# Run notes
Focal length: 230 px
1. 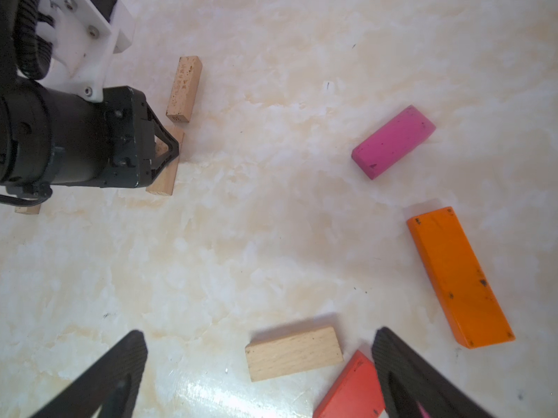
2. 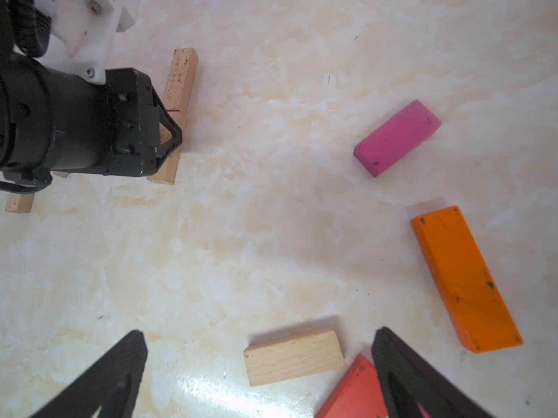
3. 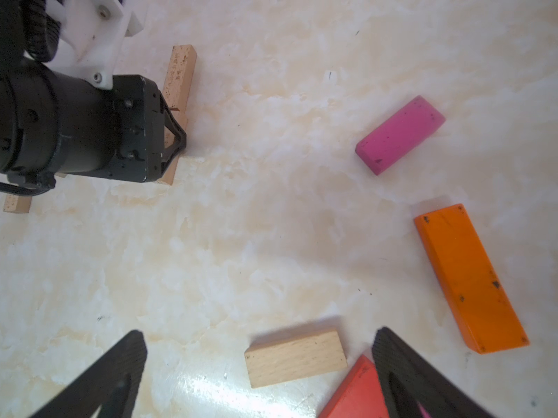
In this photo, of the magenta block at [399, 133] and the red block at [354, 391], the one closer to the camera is the red block.
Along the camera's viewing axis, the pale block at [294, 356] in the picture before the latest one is 18.3 cm out.
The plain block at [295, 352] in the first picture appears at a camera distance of 18.9 cm.
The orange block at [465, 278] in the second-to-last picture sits 17.6 cm from the camera.
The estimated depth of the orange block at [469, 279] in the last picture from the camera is 17.5 cm.
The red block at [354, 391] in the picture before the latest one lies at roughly 17.3 cm from the camera.
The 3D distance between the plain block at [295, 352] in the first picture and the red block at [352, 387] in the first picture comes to 4.5 cm.
